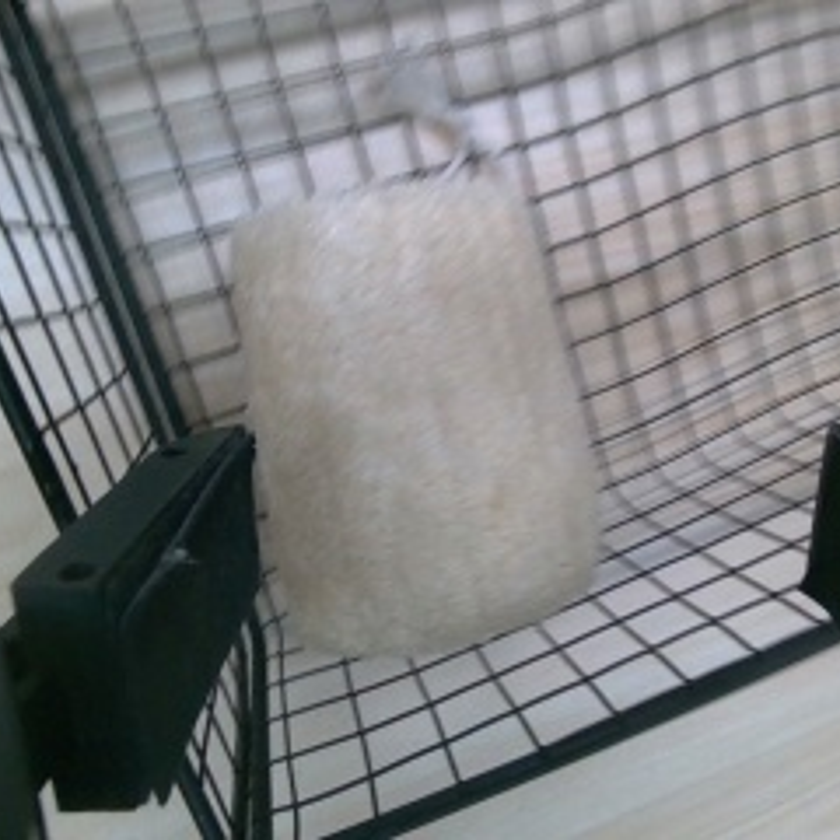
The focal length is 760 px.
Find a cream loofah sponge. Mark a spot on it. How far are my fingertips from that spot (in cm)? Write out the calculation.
Where the fingertips would meet: at (527, 470), depth ≈ 11.4 cm
Cream loofah sponge: at (421, 411), depth ≈ 12.3 cm
Forward = object depth - fingertip depth = 12.3 - 11.4 = 0.9 cm
Right of the fingertips ≈ -1.6 cm
Down from the fingertips ≈ -0.9 cm
Straight-line distance = √(forward² + right² + down²) = √(0.9² + (-1.6)² + (-0.9)²) = 2.0 cm
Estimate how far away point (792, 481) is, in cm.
22.1
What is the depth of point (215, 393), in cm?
17.3
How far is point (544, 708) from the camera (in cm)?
21.2
